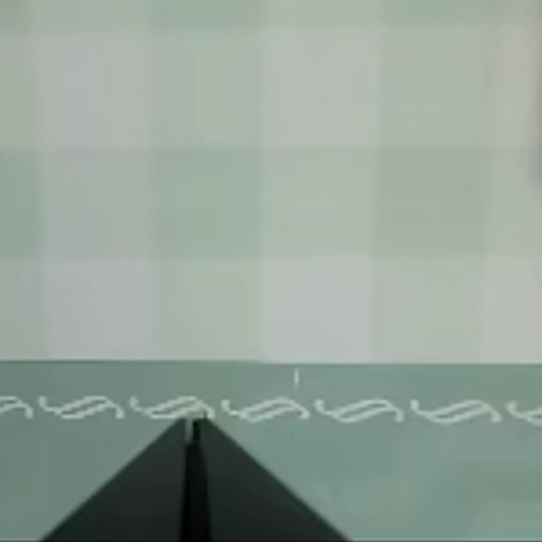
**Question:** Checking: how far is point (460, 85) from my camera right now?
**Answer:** ~30.5cm

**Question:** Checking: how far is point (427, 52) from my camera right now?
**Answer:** ~30.2cm

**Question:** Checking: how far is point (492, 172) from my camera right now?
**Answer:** ~31.4cm

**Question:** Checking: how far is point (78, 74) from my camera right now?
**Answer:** ~29.6cm

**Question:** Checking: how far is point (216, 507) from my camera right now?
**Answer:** ~15.0cm

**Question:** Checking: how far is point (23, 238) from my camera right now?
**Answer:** ~31.0cm

